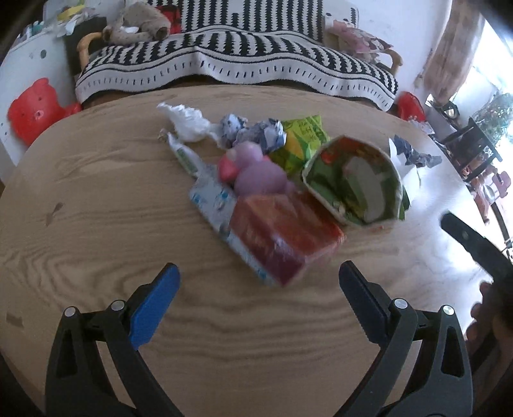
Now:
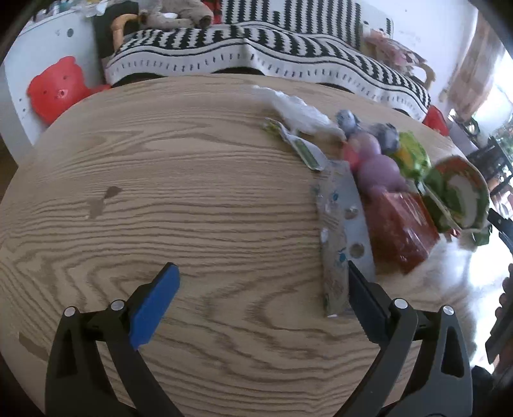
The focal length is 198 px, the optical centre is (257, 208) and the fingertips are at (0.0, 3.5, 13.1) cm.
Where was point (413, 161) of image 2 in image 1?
[304, 150]
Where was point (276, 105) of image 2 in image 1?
[173, 119]
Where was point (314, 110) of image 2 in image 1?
[194, 119]
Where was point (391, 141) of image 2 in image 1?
[272, 138]
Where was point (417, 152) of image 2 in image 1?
[314, 139]
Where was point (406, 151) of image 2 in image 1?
[295, 140]
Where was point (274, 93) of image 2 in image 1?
[169, 108]
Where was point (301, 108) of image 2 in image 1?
[185, 119]
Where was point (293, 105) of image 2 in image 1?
[181, 117]
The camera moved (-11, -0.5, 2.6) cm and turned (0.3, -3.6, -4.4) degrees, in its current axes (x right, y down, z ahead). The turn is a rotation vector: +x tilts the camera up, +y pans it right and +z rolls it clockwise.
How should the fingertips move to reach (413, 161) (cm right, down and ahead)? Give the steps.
In image 1: (304, 150)
Lens distortion: too large to triangulate
Estimated depth: about 16.7 cm
Right of the camera: about 17.7 cm
Down from the camera: about -5.2 cm
From the fingertips = (right, down, depth) - fingertips = (17.7, -5.2, 16.7) - (0.0, 3.5, 13.1) = (17.7, -8.7, 3.6) cm
Would the fingertips close on that exact spot? no
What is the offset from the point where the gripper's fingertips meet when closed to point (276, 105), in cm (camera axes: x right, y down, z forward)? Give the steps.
In image 1: (173, 119)
Lens distortion: too large to triangulate
Estimated depth: about 20.3 cm
Right of the camera: about 2.2 cm
Down from the camera: about -11.8 cm
From the fingertips = (right, down, depth) - fingertips = (2.2, -11.8, 20.3) - (0.0, 3.5, 13.1) = (2.2, -15.3, 7.2) cm
Would the fingertips close on that exact spot? no
